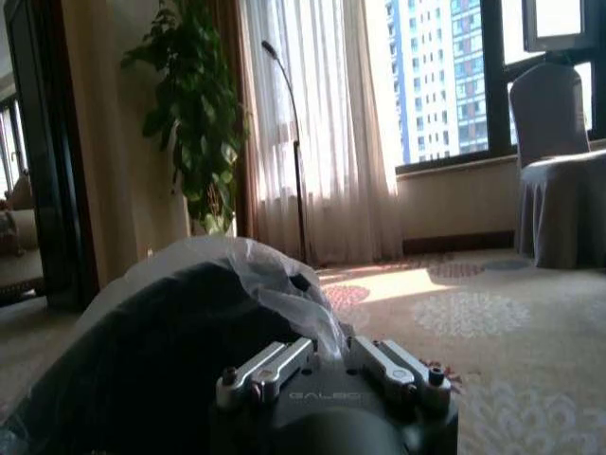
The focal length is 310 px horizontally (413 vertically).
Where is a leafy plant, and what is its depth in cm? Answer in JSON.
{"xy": [196, 100], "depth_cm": 206.5}
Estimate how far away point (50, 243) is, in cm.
243.2
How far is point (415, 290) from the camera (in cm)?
157.2
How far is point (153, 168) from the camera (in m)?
2.32
